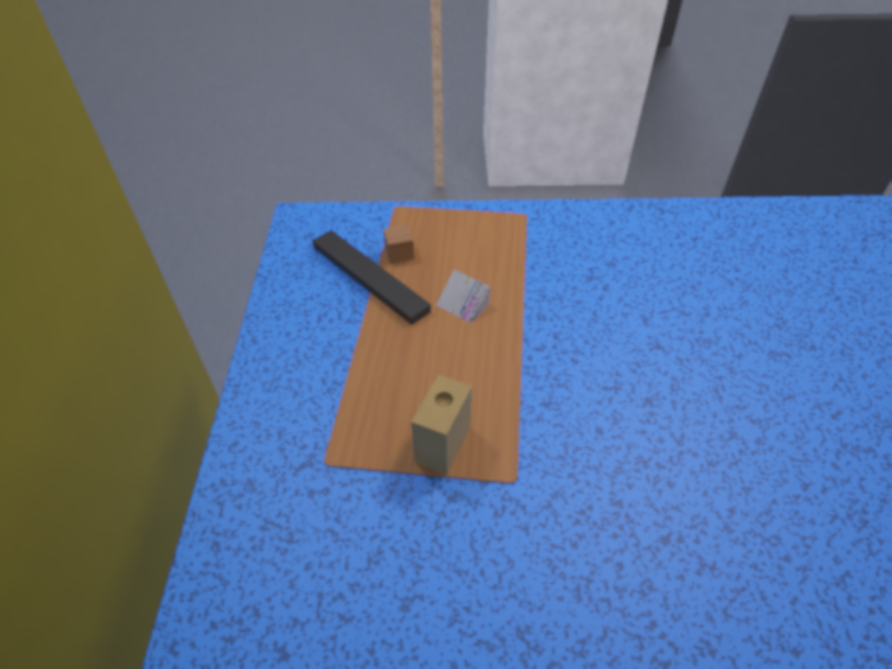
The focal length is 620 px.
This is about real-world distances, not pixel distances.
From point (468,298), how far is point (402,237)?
0.13 metres
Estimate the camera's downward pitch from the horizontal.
48°
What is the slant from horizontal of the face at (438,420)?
0°
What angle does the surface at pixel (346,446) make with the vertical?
90°
